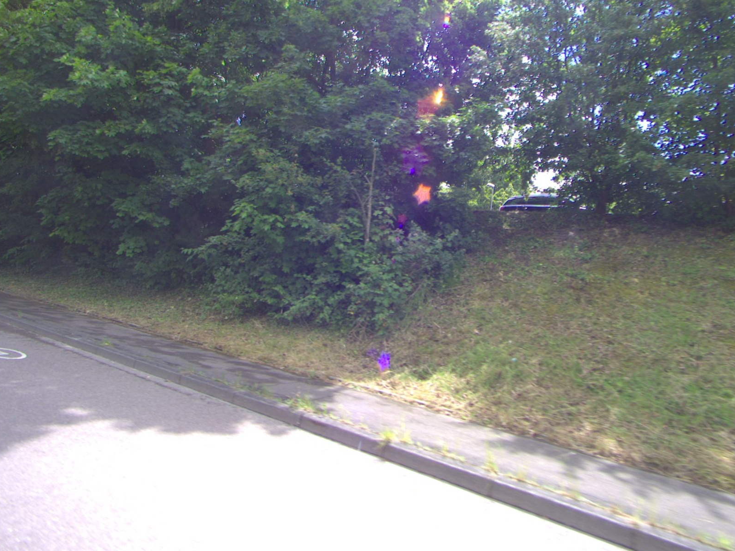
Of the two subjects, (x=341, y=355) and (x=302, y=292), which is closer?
(x=341, y=355)

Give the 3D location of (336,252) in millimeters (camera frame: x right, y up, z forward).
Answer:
(-565, 407, 8533)

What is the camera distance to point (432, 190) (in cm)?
1091

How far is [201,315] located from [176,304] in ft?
4.24

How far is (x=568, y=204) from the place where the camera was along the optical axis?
1318 cm

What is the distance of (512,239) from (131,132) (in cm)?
936

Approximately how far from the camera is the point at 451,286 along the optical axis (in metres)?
9.32

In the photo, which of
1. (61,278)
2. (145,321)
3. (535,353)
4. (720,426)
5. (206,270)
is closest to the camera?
(720,426)

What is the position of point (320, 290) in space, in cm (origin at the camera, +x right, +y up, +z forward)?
(-93, -29, 906)

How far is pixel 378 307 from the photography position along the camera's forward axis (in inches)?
313

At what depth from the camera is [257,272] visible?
29.6 ft

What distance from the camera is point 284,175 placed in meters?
8.39

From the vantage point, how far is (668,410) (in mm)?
5092

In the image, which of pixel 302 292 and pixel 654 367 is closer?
pixel 654 367

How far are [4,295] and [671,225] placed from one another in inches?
643

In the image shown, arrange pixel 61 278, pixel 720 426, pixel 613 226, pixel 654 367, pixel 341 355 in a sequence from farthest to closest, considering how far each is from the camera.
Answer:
pixel 61 278, pixel 613 226, pixel 341 355, pixel 654 367, pixel 720 426

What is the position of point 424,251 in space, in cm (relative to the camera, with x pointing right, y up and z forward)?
(118, 48, 929)

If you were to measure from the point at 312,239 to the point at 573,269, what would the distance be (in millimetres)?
5351

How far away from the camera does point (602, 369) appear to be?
20.5ft

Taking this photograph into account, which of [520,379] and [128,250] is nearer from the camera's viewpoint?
[520,379]

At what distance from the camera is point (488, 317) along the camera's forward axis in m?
8.00

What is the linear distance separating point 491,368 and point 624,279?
3927mm

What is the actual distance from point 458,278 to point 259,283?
13.6 feet
